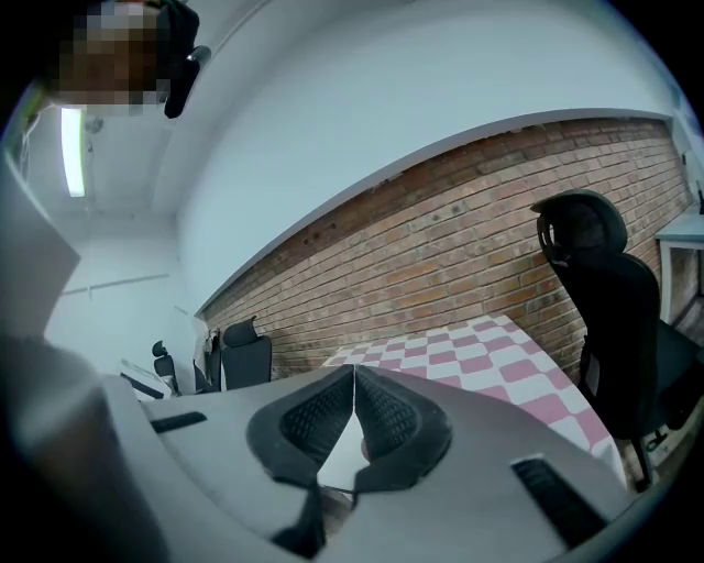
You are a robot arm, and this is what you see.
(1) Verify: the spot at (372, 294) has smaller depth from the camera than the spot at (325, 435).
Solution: no
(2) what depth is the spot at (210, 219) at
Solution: 1173 millimeters
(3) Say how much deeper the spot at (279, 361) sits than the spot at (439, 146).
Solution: 709 millimeters
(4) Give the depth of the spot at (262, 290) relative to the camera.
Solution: 1140 millimeters
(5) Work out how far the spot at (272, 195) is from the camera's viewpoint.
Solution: 792 millimeters
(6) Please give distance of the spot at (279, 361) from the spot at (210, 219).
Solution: 1379 millimeters
